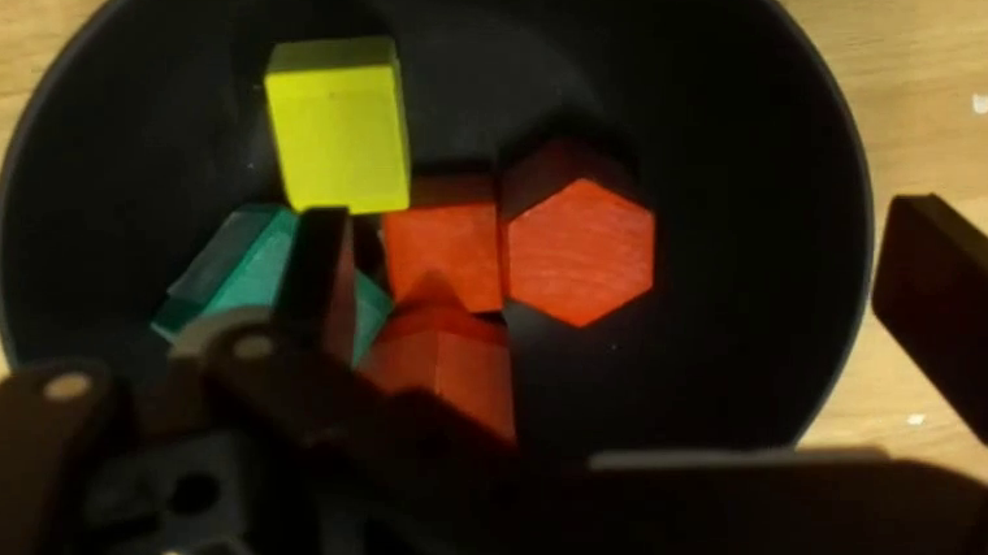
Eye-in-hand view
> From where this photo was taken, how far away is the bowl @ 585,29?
219mm
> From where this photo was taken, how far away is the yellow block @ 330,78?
200mm
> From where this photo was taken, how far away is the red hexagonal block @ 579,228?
219mm
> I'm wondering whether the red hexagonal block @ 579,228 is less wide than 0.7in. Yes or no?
No
